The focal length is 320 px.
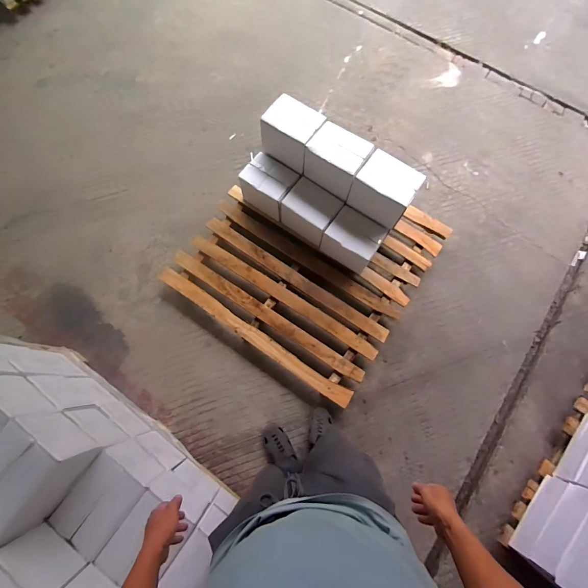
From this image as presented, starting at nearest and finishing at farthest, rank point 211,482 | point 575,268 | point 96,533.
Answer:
point 96,533 < point 211,482 < point 575,268

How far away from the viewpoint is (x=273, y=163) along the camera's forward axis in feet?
4.757

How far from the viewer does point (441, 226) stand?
62.26 inches

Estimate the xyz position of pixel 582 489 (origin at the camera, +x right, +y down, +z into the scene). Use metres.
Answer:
(1.063, 0.720, 1.176)

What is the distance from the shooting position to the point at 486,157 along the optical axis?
1.858 metres

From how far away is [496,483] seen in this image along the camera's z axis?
1370mm

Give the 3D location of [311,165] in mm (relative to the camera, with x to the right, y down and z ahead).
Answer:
(75, -543, 1349)

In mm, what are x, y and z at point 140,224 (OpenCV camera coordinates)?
(-806, -364, 1676)

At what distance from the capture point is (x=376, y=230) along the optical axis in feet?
4.485

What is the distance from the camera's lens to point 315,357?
1.417 metres

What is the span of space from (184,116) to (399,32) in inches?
62.08

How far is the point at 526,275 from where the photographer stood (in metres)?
1.561

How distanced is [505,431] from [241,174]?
1.673 m

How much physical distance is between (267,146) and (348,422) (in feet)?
4.179

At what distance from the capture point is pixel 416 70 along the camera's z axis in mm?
2046

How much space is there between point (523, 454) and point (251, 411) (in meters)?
1.215

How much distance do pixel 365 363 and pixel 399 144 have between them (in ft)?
4.191

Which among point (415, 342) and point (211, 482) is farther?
point (415, 342)

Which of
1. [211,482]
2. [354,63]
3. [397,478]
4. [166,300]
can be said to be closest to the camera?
[211,482]

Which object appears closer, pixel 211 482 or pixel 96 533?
pixel 96 533

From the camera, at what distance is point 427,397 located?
1.460 meters

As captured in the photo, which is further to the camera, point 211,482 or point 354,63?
point 354,63

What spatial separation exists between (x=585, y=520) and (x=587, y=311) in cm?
95.3
